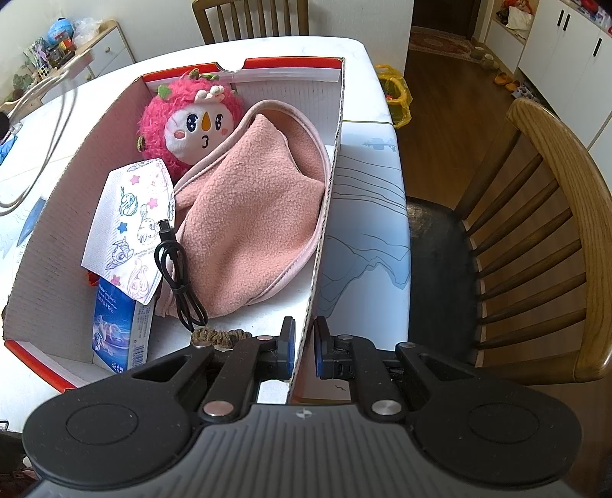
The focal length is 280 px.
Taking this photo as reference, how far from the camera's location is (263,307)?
0.21 m

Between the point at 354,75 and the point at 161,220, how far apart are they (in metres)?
0.34

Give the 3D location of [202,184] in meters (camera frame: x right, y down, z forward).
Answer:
(-0.066, -0.045, 0.175)

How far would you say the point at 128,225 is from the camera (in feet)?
0.57

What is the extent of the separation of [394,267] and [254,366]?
0.18 metres

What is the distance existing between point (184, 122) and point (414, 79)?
186.0cm

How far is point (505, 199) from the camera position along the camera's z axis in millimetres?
437

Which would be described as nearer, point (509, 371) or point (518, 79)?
point (509, 371)

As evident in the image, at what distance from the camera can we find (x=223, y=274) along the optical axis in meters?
0.18

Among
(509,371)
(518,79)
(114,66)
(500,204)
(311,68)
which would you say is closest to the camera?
(311,68)

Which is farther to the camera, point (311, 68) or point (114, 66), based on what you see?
point (114, 66)

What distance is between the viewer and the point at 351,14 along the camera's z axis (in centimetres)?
83.3

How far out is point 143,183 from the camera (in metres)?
0.18

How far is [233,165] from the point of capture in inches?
6.65

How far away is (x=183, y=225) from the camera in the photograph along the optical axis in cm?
16.9

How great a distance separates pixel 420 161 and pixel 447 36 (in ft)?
6.26

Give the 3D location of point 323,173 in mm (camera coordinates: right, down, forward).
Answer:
(15, -62, 216)

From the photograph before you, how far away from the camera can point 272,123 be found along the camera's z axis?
0.20 meters

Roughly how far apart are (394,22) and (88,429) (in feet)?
4.38

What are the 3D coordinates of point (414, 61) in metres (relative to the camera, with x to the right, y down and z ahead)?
(0.798, -1.390, 1.614)

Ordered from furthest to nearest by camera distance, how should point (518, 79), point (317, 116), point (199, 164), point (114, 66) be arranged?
point (518, 79)
point (114, 66)
point (317, 116)
point (199, 164)

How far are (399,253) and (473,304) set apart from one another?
0.41 m

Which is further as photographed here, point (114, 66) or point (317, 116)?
point (114, 66)
